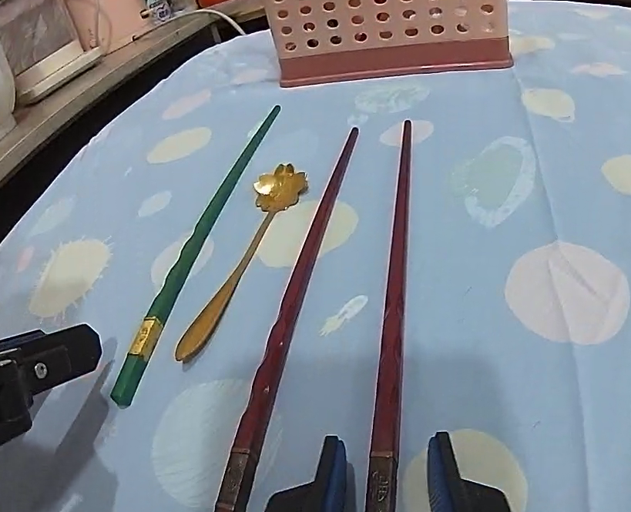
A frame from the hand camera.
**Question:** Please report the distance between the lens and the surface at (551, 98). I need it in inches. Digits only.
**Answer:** 10.3

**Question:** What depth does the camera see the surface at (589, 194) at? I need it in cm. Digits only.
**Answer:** 18.6

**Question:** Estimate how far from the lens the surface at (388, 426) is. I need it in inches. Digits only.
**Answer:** 5.1

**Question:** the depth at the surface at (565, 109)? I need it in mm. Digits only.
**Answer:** 249

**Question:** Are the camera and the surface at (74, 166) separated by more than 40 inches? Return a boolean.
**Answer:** false

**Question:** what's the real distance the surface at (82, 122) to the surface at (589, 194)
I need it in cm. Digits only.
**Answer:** 53.9

